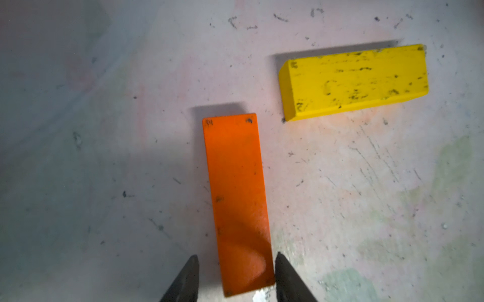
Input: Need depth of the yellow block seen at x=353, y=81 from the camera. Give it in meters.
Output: 0.094 meters
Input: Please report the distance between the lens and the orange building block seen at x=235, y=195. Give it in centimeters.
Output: 8.4 centimeters
